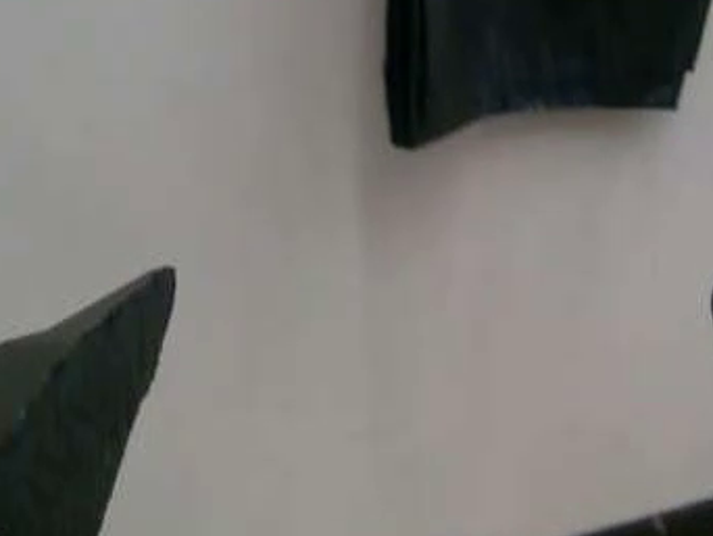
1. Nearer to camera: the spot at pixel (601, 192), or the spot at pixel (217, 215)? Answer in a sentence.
Depth-wise, of the spot at pixel (601, 192) and the spot at pixel (217, 215), the nearer is the spot at pixel (217, 215).
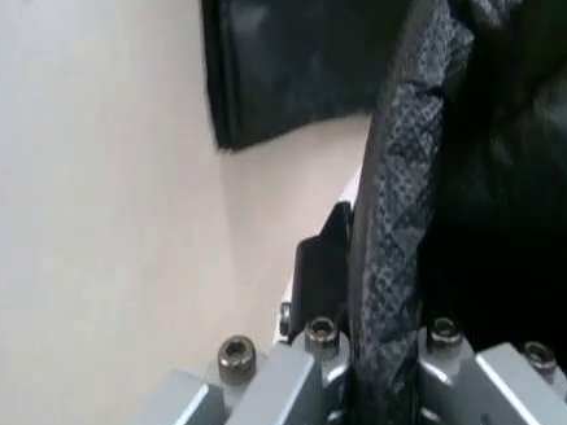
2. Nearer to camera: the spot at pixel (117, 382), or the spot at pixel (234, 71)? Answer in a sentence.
Depth-wise, of the spot at pixel (117, 382) and the spot at pixel (234, 71), the nearer is the spot at pixel (234, 71).
